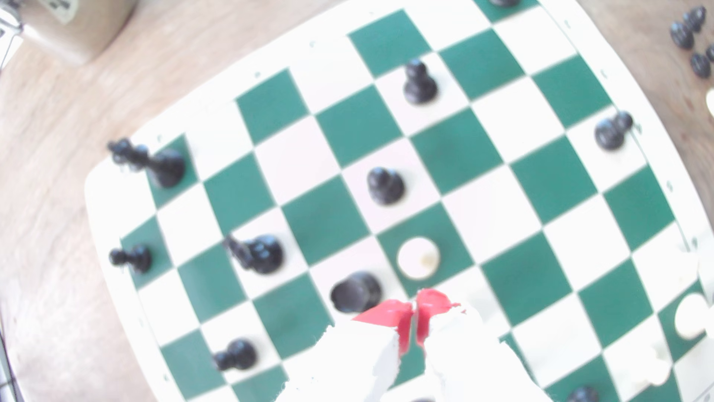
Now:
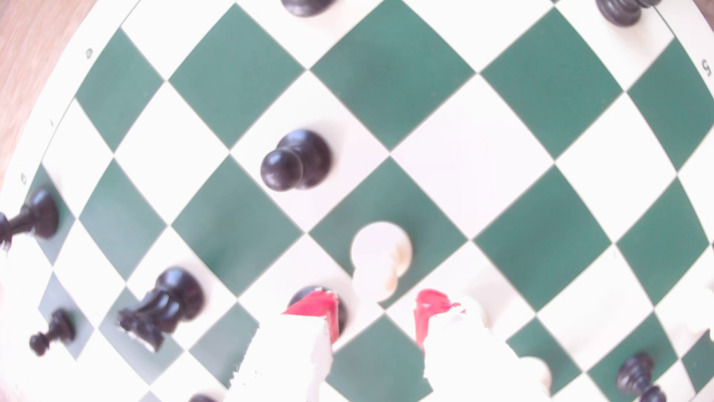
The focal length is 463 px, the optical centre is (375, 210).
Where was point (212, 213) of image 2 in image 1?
[315, 206]
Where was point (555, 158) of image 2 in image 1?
[543, 225]
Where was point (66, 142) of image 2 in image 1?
[215, 127]
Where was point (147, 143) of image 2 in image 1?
[284, 149]
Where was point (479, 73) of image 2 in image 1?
[507, 164]
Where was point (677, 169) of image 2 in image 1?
[631, 251]
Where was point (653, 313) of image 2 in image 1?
[601, 355]
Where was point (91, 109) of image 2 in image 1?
[246, 112]
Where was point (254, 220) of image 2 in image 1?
[342, 218]
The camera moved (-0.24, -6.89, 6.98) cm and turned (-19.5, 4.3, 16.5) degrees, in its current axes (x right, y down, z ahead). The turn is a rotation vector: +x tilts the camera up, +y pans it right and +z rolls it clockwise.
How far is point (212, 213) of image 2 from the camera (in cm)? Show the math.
In image 1: (315, 206)
Lens distortion: too large to triangulate
Estimated depth ≈ 15.1 cm
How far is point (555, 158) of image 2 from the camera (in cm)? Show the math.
In image 1: (543, 225)
Lens distortion: too large to triangulate
Estimated depth ≈ 13.7 cm
